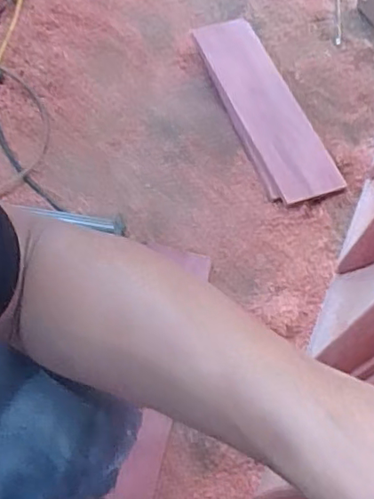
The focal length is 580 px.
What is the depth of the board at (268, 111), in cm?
91.0
